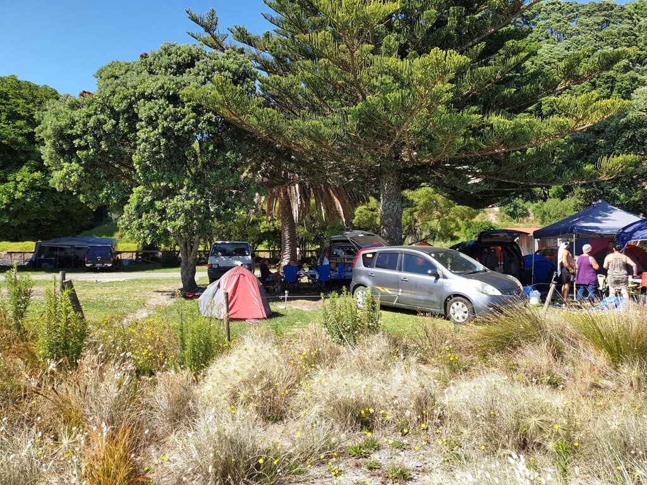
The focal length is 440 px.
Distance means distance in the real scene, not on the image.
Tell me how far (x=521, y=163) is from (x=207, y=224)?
957cm

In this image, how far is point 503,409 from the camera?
3.70 meters

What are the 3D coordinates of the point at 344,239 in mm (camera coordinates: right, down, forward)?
(738, -121, 15367)

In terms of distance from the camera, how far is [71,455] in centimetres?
317

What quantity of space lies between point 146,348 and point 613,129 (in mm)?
25745

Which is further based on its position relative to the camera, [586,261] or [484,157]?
[484,157]

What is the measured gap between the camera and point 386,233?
15.3 metres

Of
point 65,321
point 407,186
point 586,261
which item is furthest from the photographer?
point 407,186

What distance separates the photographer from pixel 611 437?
318 cm

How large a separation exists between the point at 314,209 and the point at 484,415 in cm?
2368

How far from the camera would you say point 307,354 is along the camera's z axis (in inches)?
215

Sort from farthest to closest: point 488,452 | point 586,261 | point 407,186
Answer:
point 407,186 → point 586,261 → point 488,452

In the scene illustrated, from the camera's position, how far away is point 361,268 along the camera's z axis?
421 inches

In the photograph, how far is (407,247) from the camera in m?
9.98

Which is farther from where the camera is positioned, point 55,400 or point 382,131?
point 382,131

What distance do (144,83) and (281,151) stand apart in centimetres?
467

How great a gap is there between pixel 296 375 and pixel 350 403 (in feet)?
3.12

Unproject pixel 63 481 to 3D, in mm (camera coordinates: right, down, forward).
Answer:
(-1753, 1612, 2973)

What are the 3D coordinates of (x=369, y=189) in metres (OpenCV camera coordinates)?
(2.15, -2.50, 20.66)

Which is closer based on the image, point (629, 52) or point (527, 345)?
point (527, 345)

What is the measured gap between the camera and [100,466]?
2.96 m

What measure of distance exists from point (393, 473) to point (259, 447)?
102 cm

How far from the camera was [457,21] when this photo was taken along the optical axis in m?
14.0
